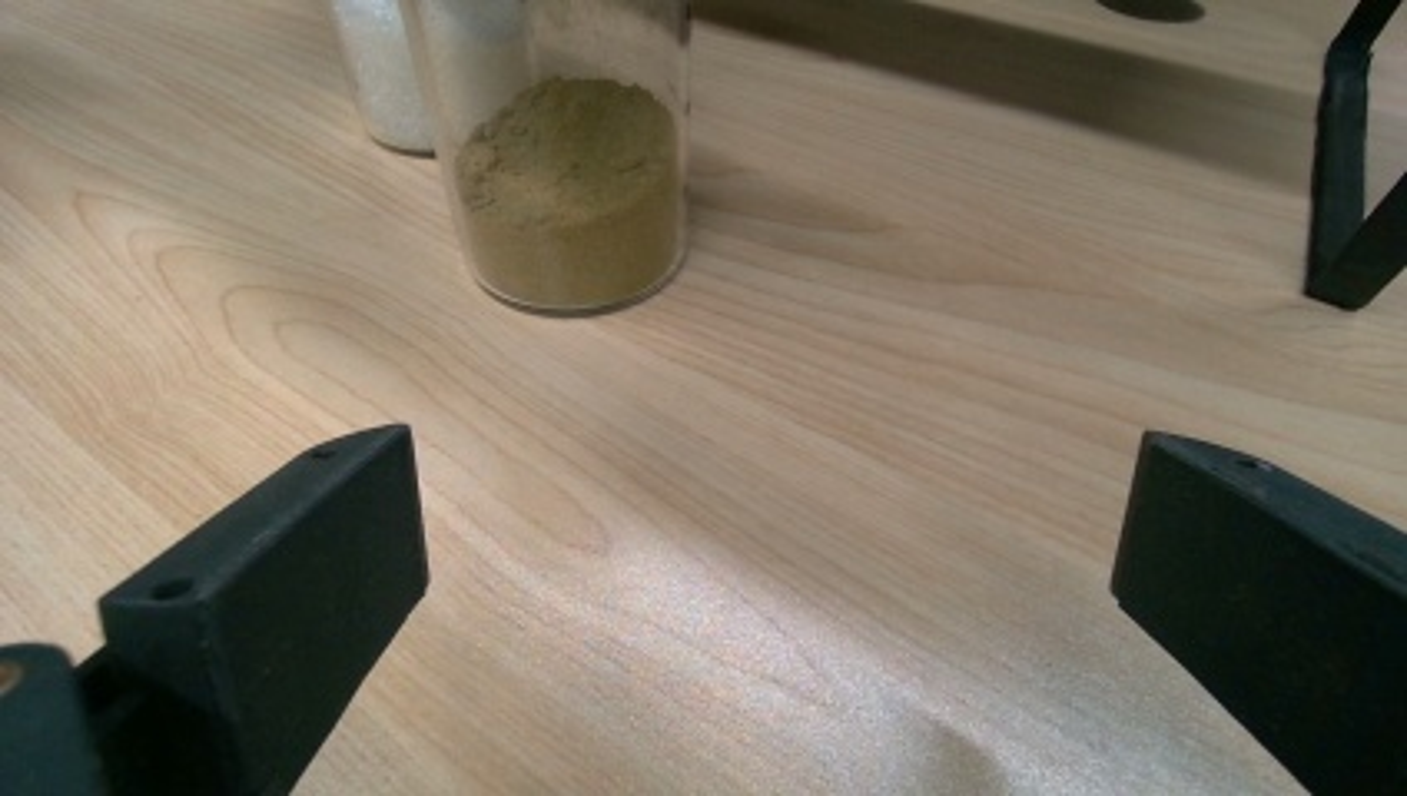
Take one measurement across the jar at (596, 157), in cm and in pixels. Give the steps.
Actual size ≈ 4.6 cm
Opposite edges: (439, 157), (685, 157)
Apparent size = 685 - 439 = 246 px
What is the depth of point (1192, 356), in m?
0.147
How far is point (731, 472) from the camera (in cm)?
12.2
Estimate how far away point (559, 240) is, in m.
0.137
